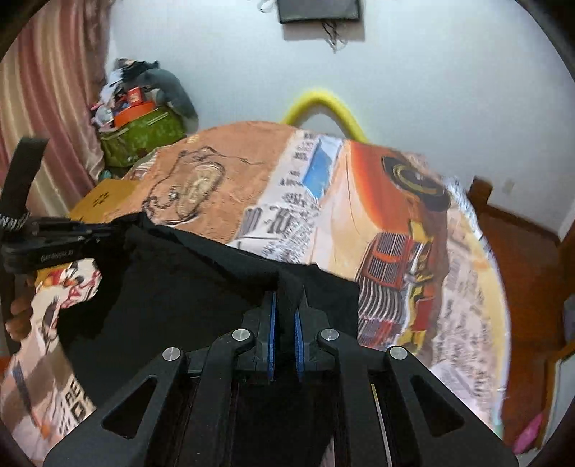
1. If you measured straight from pixel (385, 254) to pixel (211, 228) with a ruler, what would you get? Measure in cm. Answer in JSON.
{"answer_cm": 25.4}
2. If you measured straight from pixel (386, 319) to pixel (258, 314) with a ruler, what would you get? Measure in cm. Answer in JSON.
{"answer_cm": 12.9}
3. If you measured straight from pixel (450, 221) to pixel (427, 190) with a ruler, what would you get? Measure in cm. Answer in JSON.
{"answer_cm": 7.8}
4. is pixel (450, 221) more distant from the lens than pixel (427, 190)
Answer in JSON.
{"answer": false}
5. How far from the camera would you say pixel (386, 319) is? Measure in cm. Answer in JSON.
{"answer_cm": 16.6}
6. Say whether pixel (385, 254) is located less than 10 cm from the camera that shot this. Answer in JSON.
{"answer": false}
